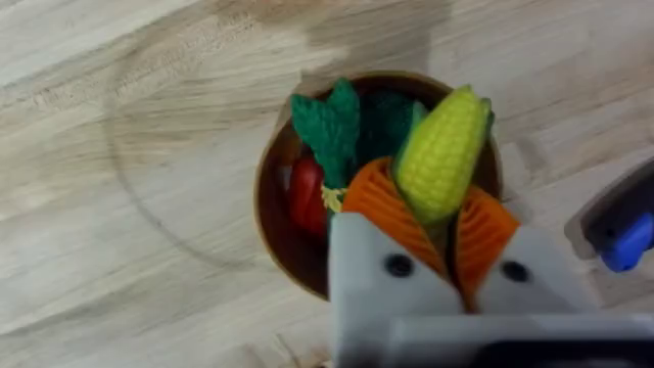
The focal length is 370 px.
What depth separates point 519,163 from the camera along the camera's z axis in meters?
0.309

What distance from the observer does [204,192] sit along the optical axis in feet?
1.014

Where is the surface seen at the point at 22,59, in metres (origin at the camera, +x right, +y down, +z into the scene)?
(-0.242, -0.103, 0.299)

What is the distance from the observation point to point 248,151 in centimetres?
30.7

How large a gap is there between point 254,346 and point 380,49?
0.884 ft

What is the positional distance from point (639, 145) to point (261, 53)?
0.322 m

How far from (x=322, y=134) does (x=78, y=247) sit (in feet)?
0.802

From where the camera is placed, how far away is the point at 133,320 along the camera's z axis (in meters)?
0.317

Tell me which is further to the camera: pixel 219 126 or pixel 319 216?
pixel 219 126

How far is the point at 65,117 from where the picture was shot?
0.303 metres

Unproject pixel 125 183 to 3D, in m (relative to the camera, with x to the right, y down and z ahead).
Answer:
(-0.164, -0.004, 0.308)

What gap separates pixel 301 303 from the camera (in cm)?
31.6

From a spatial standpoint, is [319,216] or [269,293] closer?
[319,216]

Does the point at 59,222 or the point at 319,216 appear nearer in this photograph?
the point at 319,216

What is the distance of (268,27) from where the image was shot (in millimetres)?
298

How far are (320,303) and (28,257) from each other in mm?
248

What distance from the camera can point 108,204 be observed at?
30.9 centimetres

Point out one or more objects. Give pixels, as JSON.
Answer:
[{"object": "yellow corn cob", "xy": [440, 151]}]
